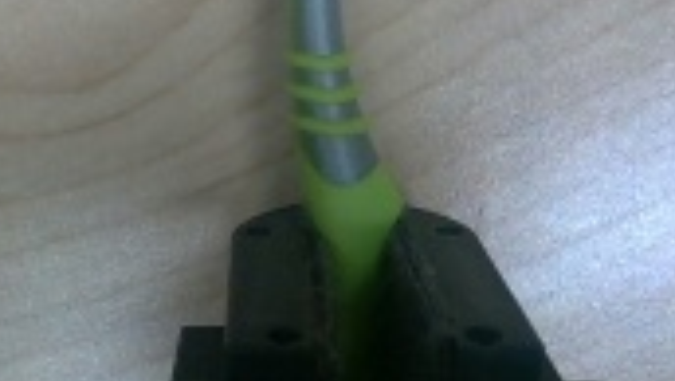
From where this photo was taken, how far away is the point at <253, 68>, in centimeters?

It's 10 centimeters away.

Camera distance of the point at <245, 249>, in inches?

That's 3 inches.

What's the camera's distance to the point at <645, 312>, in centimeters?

Its depth is about 11 centimeters.

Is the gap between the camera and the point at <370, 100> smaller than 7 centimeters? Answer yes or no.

No.

